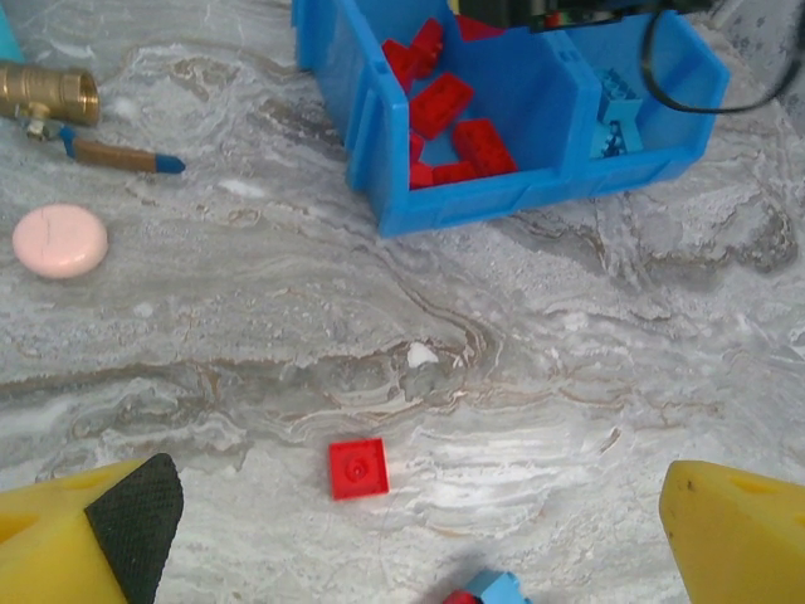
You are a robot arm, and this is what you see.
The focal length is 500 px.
Operator: Is the small red square at (359, 475) further left than the gripper is? (Y/N)
Robot: Y
Operator: the pink disc less than 0.7 meters from the end effector fingertips
(Y/N)
Robot: Y
Operator: How far ahead, along the approach direction, is the small red square at (359, 475) from the gripper fingers?
Robot: 0.147 meters
